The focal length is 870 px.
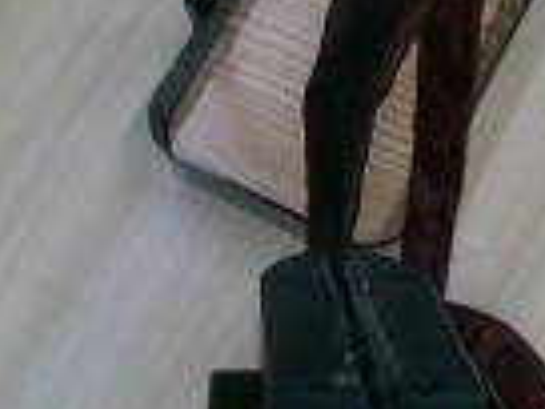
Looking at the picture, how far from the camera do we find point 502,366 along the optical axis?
0.940 ft

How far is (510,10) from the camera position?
1.048 ft

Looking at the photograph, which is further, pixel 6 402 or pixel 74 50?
pixel 74 50

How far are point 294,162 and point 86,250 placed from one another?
82mm

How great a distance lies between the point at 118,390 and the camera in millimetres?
300

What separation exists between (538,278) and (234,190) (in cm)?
10.9

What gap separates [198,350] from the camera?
302 mm

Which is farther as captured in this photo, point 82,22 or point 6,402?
point 82,22

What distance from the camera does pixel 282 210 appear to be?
0.974 feet

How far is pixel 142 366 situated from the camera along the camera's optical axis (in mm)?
302

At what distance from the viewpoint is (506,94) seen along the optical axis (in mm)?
320

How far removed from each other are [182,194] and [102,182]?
31 millimetres

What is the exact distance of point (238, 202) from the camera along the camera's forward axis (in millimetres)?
310

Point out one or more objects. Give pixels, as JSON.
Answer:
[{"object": "strap", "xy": [394, 46]}]

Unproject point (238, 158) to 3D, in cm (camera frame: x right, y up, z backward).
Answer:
(-1.2, 1.6, -31.2)

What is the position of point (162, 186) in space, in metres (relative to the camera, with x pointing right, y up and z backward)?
(-0.040, 0.006, -0.320)

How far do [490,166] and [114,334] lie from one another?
0.481 ft
